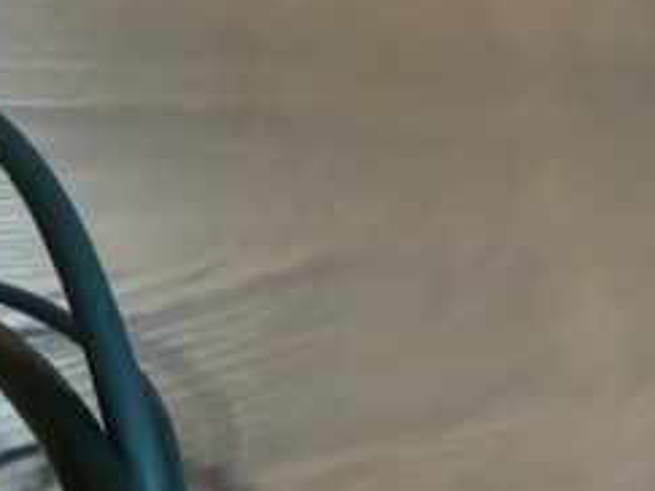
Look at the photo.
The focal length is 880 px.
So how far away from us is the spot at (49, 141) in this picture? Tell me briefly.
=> Approximately 0.453 meters.
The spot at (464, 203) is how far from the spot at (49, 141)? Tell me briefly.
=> Straight line: 0.322 meters.
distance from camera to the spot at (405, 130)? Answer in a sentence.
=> The camera is 0.637 meters from the spot at (405, 130).
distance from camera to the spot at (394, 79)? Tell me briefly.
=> Somewhere near 0.640 meters.
